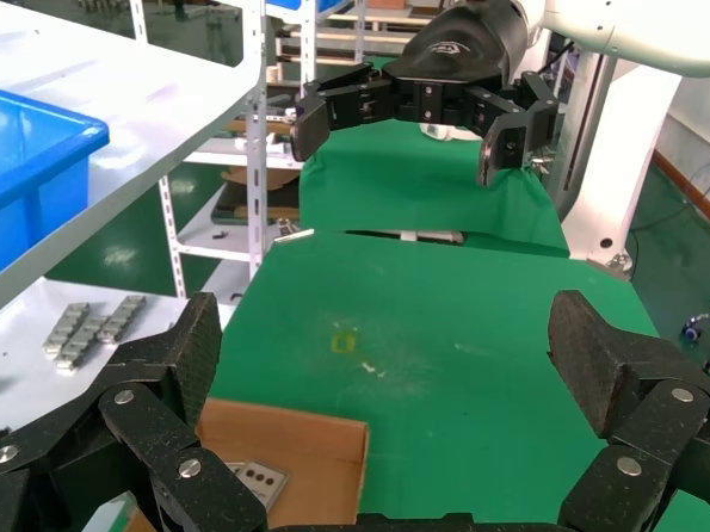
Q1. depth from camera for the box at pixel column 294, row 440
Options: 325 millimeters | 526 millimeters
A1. 526 millimeters

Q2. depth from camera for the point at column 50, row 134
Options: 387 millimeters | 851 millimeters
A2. 387 millimeters

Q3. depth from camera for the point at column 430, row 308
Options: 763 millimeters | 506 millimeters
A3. 763 millimeters

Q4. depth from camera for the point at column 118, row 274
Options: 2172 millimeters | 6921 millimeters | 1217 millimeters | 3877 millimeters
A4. 2172 millimeters

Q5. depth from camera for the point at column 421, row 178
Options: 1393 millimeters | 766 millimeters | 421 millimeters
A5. 1393 millimeters

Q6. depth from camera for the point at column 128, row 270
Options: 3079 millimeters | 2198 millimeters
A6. 2198 millimeters

